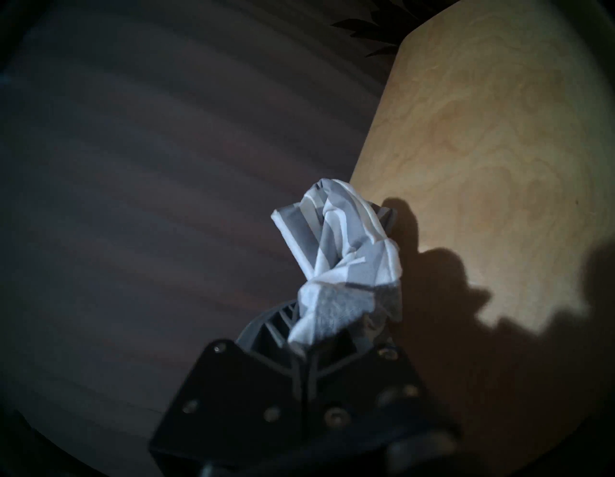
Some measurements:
pixel (x=134, y=269) camera depth	0.64 meters.
pixel (x=473, y=72) camera depth	0.17 meters.
pixel (x=431, y=231) camera depth	0.16 meters.
pixel (x=403, y=304) camera depth	0.16 meters.
pixel (x=213, y=300) camera depth	0.74 meters.
pixel (x=294, y=186) camera depth	0.78 meters.
sensor-to-pixel (x=162, y=339) distance	0.69 meters.
